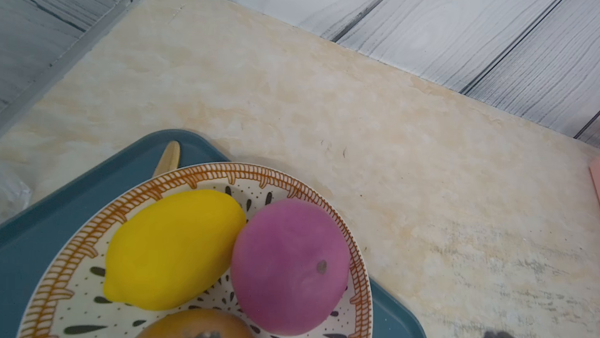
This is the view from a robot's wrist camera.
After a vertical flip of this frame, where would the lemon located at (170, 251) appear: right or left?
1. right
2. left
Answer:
2
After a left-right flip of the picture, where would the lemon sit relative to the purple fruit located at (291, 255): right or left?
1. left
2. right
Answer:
2
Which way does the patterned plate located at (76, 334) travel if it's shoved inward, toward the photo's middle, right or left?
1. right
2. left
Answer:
1
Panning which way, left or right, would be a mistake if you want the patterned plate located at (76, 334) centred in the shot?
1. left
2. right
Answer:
2
